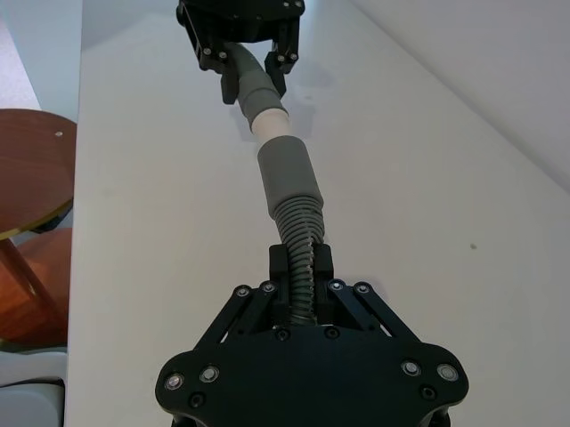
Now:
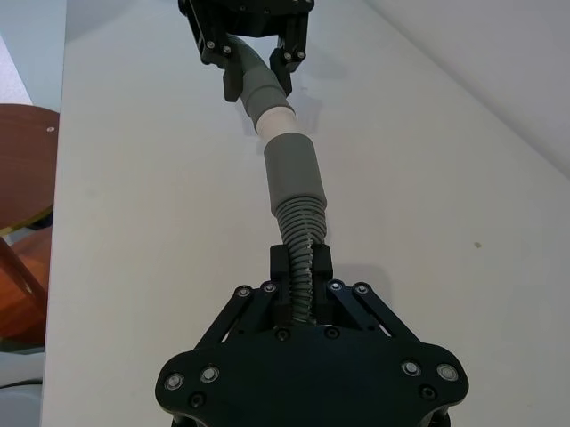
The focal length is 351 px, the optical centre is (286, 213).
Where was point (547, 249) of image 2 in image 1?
[537, 253]
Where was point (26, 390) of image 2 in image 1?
[28, 389]
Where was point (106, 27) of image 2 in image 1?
[119, 37]
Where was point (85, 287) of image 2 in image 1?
[103, 282]
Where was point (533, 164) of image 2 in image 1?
[526, 173]
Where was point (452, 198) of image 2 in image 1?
[449, 205]
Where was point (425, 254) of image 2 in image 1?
[422, 257]
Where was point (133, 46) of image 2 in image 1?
[145, 56]
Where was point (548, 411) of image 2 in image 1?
[535, 401]
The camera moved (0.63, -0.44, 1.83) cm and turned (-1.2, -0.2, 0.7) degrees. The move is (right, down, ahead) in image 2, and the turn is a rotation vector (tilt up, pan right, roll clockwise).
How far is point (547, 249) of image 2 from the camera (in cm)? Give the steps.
Same point in image 1: (537, 253)
Lens distortion: small
Corrected for the turn = (537, 253) rotated by (1.2, 0.2, -0.7) degrees = (539, 243)
Disparity in x = 539 - 547 = -8 px, too small to triangulate
Estimated depth ≈ 31.6 cm
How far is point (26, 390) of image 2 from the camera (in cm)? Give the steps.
Same point in image 1: (28, 389)
Lens distortion: small
Corrected for the turn = (28, 389) rotated by (1.2, 0.2, -0.7) degrees = (35, 383)
Disparity in x = 35 - 26 = 9 px, too small to triangulate
Estimated depth ≈ 63.9 cm
